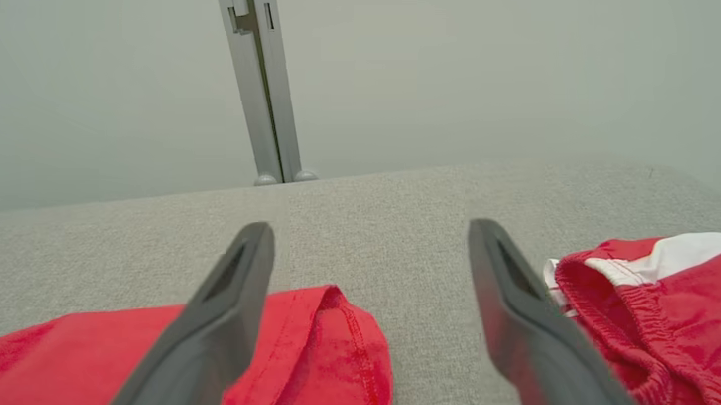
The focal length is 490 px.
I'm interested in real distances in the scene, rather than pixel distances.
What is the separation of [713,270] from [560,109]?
1.774ft

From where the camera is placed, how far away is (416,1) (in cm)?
68.3

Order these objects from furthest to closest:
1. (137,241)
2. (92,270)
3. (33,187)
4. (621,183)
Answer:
(33,187)
(621,183)
(137,241)
(92,270)

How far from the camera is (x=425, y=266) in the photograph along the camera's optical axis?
357mm

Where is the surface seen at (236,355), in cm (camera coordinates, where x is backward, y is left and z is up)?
(-8.4, 2.1, -2.6)

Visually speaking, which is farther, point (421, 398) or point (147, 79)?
point (147, 79)

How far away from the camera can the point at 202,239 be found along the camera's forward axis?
1.343 ft

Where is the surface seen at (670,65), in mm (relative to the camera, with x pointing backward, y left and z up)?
(-731, -463, 205)

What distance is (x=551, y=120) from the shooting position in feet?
2.544

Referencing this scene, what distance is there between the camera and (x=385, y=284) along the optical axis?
34.0 cm

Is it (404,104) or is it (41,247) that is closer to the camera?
(41,247)

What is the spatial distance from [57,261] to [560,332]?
1.392 feet

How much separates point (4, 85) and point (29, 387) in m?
0.690

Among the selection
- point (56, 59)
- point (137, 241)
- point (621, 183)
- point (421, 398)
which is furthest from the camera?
point (56, 59)

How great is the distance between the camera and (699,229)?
384mm

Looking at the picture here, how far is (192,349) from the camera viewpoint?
75 mm

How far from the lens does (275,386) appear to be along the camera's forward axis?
233 mm

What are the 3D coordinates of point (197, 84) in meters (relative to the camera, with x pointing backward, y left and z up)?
(-0.732, 0.245, 0.178)

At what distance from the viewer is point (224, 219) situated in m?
0.440

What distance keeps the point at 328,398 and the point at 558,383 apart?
19.7cm

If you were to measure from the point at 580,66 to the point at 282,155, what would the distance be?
18.77 inches

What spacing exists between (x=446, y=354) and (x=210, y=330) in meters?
0.231

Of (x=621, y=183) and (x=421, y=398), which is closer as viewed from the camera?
(x=421, y=398)
